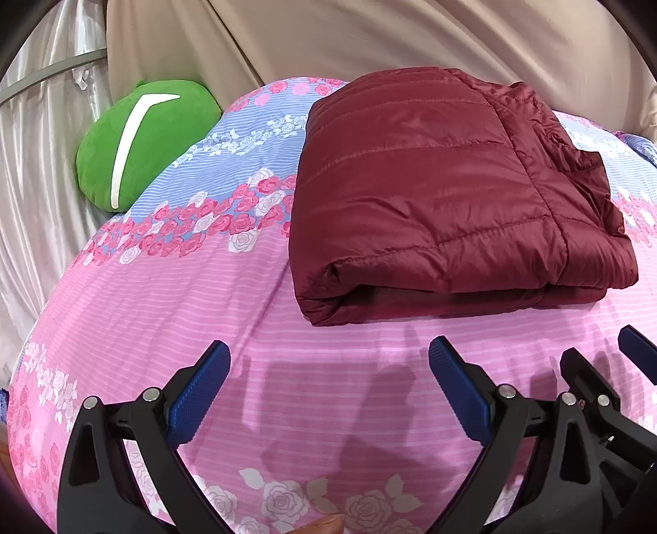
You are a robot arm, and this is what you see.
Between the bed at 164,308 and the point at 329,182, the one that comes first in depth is the point at 329,182.
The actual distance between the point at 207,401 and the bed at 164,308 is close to 0.124 m.
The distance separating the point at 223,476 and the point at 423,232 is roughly 0.154 m.
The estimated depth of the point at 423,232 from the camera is 0.115 m.
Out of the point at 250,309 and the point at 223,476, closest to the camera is the point at 223,476.
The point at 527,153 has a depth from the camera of 0.124 m.
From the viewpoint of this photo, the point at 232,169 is 0.314 m away.
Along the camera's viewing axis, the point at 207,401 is 0.083 m out.
